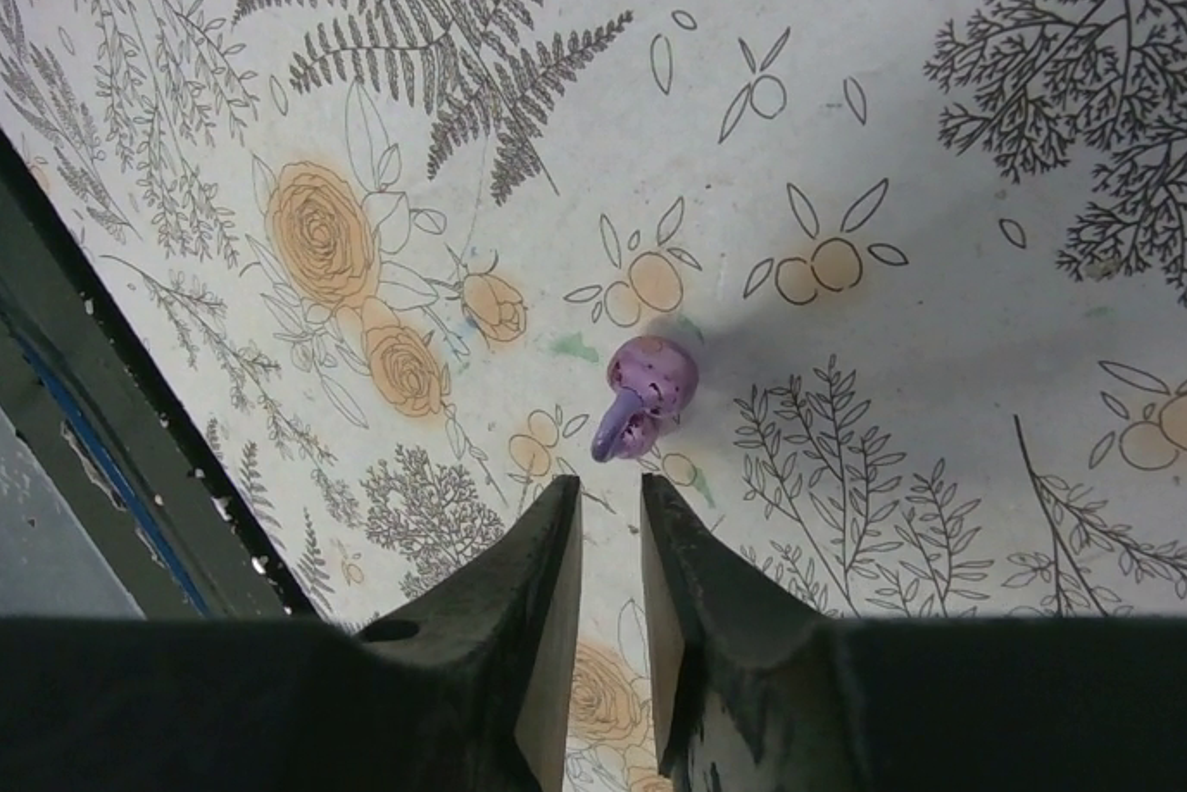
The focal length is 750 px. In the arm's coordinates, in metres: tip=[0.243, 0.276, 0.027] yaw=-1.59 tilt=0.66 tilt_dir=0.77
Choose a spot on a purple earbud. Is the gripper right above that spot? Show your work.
Purple earbud: at (651, 368)
Going straight down, the gripper lands at: (654, 447)
Error right in the image ≈ 0.002 m
Error up in the image ≈ 0.021 m
Image right, in the arm's axes = (cos(yaw), sin(yaw)) = (cos(-1.59), sin(-1.59)) = (-0.019, -1.000)
Image up, in the arm's axes = (-sin(yaw), cos(yaw)) = (1.000, -0.019)
Move = error right × image right + error up × image up = 0.002 × (-0.019, -1.000) + 0.021 × (1.000, -0.019) = (0.021, -0.002) m
Target = tip + move = (0.243, 0.276) + (0.021, -0.002) = (0.264, 0.274) m
Distance to move = √(0.021² + (-0.002)²) = 0.021 m
Lined up (within 0.02 m)? 0.021 ≥ 0.02, so no
